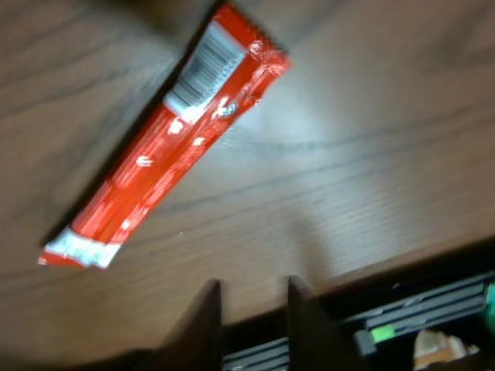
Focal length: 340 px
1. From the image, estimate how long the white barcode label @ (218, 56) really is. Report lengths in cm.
Along its longest axis, the white barcode label @ (218, 56) measures 3.4 centimeters.
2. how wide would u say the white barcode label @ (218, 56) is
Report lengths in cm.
The true width of the white barcode label @ (218, 56) is 1.4 centimeters.
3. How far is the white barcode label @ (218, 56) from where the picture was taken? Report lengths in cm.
The depth of the white barcode label @ (218, 56) is 11.7 centimeters.
